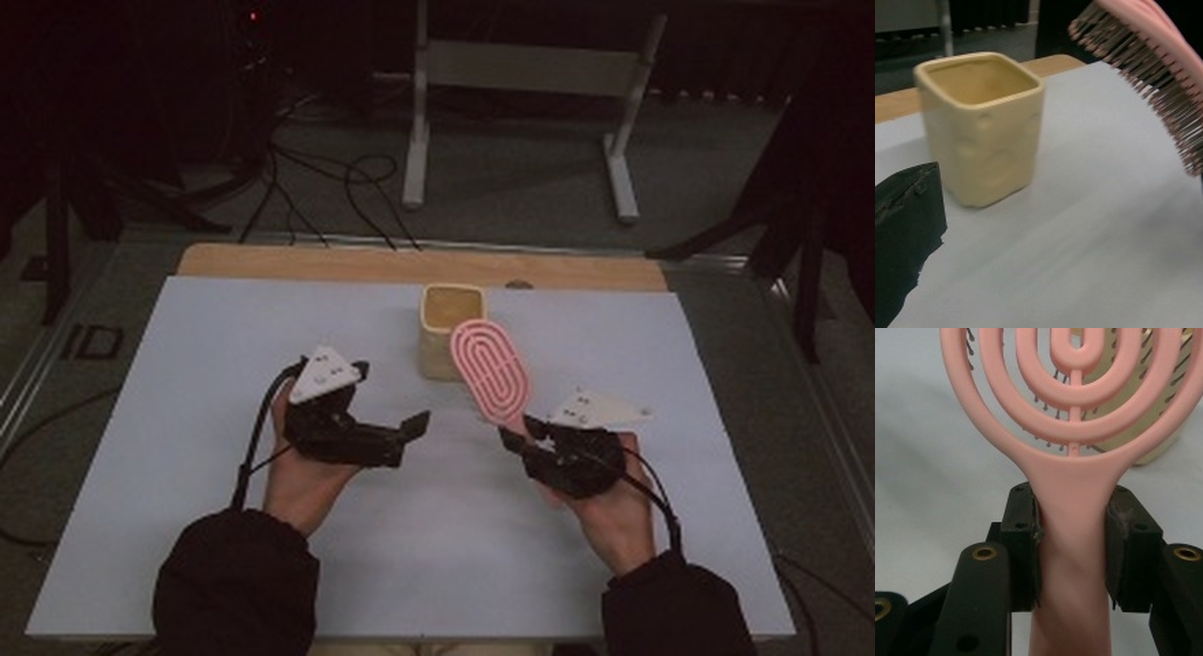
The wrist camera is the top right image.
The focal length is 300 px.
Query: For my lab report, what is the width of the cup at pixel (x=980, y=126)? (Unit: cm) No need to be exact. Leave out the unit.
Result: 10
